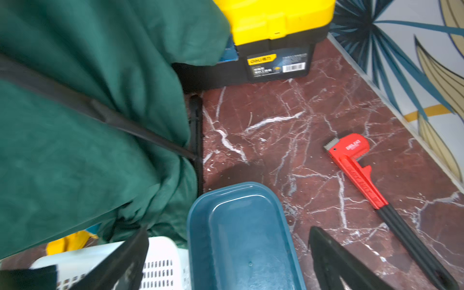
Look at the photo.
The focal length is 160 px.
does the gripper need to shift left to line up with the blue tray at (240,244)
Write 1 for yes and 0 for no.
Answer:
0
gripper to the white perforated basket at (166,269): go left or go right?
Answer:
Left, judging by the image.
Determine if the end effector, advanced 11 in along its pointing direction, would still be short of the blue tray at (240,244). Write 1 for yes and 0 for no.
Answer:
0
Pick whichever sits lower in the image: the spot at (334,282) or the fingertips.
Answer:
In the image, the spot at (334,282) appears lower than the fingertips.
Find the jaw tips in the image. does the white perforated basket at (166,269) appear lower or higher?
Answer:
In the image, the white perforated basket at (166,269) appears lower than the jaw tips.
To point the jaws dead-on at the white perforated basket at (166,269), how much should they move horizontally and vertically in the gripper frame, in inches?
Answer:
You'd move 3.5 in to the left and 6.7 in down.
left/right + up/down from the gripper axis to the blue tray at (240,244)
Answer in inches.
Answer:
To center the blue tray at (240,244) on the tool axis, the gripper moves 0.9 in to the right and 8.1 in down.
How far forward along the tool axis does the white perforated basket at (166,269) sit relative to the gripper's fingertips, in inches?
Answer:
Still 2.8 in.
